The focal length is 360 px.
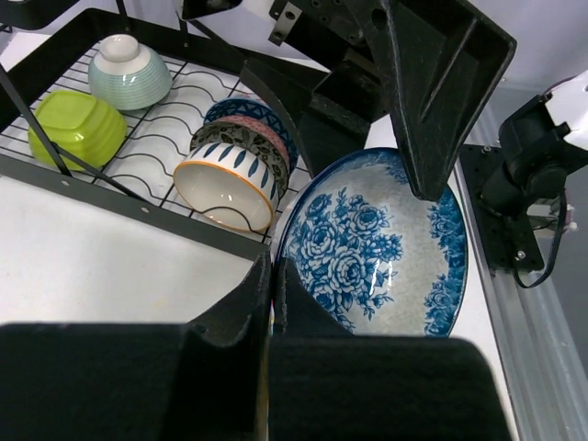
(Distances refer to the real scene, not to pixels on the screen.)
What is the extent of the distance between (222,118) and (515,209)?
0.370 m

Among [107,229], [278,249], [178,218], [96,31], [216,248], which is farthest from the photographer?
[96,31]

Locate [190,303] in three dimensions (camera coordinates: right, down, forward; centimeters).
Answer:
(-10.9, 8.7, 38.5)

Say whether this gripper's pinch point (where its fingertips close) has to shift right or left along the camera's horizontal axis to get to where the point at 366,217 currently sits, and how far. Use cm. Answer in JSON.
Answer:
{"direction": "right", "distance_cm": 4.5}

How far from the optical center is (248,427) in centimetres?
7.4

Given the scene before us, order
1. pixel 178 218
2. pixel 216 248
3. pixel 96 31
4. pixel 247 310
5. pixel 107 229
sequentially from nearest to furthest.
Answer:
pixel 247 310 → pixel 178 218 → pixel 216 248 → pixel 107 229 → pixel 96 31

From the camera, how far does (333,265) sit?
18.6cm

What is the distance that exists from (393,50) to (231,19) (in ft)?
1.690

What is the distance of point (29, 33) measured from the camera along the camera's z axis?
0.578 meters

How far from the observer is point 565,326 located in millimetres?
409

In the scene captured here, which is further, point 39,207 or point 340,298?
point 39,207

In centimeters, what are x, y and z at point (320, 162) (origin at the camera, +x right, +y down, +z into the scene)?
(1.9, -4.1, 24.3)

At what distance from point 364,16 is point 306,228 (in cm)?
9.4

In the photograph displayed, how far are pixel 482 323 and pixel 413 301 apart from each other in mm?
266

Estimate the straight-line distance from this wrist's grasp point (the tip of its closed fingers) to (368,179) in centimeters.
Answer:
6.6

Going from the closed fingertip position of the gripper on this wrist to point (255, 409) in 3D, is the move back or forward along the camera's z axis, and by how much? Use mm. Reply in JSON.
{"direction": "back", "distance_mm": 81}

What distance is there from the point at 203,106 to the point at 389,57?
406mm

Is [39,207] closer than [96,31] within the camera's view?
Yes

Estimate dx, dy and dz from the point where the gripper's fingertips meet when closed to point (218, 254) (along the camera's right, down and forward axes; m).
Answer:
(-0.080, 0.018, 0.267)

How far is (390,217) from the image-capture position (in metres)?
0.194

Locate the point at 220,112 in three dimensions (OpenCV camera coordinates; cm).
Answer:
(-8.0, -12.1, 39.4)

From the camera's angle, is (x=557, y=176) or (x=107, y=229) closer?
(x=557, y=176)

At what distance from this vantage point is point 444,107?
6.31 inches

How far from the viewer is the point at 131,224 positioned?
0.424 metres

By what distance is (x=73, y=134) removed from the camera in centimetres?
40.3

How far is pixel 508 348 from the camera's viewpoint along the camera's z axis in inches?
15.37

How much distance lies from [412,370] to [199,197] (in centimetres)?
39.8
